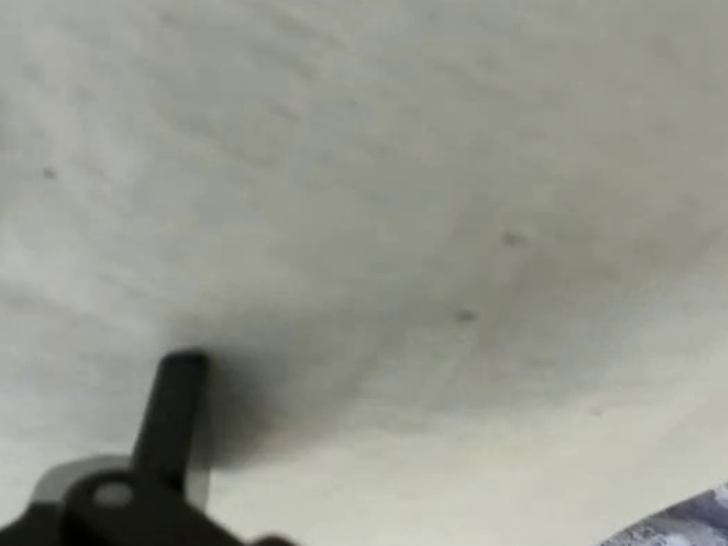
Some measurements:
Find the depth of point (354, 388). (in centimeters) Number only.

17.1

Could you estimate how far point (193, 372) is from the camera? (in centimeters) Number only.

14.4

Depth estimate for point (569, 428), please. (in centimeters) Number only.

20.7

